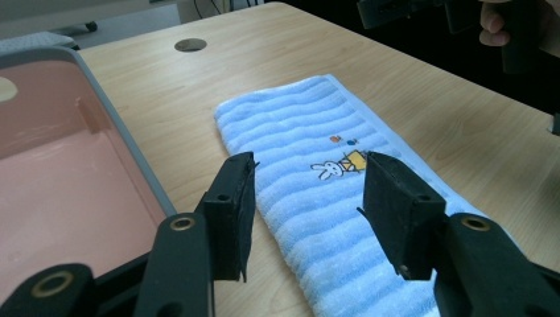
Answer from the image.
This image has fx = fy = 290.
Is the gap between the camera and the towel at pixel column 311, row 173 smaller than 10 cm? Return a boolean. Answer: False
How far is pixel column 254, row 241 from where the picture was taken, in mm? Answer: About 219 mm.
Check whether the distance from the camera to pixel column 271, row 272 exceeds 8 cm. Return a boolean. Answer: True
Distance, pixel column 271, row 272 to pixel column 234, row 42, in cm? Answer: About 37.3 cm.
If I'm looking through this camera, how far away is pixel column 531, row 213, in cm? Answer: About 23.9 cm.
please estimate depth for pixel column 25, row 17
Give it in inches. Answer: About 41.7 in.
